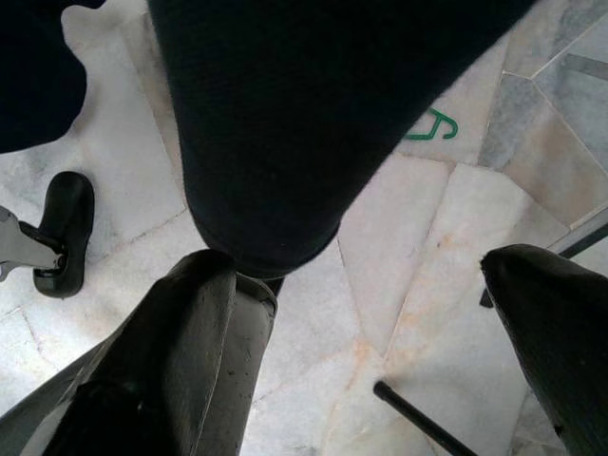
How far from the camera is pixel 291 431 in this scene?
2.115 ft

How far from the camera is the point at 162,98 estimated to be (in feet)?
2.004

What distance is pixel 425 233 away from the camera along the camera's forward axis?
25.64 inches

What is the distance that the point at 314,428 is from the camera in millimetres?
648

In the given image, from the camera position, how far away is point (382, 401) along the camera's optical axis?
65.5cm

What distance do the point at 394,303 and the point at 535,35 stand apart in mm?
534

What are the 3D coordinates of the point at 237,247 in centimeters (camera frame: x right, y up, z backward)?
(-2.3, -0.9, -13.9)

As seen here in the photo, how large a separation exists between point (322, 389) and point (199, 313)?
2.078ft

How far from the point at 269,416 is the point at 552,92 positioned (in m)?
0.753

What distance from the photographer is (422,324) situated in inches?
25.82

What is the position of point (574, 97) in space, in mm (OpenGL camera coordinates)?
(490, 223, -671)

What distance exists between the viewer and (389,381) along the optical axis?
2.149ft

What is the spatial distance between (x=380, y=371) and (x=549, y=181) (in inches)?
17.79

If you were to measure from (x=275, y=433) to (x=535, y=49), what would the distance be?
2.651ft

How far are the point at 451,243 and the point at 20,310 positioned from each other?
0.720 meters

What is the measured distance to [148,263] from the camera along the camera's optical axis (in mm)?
618

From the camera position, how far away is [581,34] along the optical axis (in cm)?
67.1

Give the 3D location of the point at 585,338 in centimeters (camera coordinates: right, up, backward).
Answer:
(5.0, -2.0, -6.5)

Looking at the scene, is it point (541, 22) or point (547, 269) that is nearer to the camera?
point (547, 269)

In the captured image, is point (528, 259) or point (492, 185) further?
point (492, 185)

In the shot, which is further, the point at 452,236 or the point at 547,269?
the point at 452,236
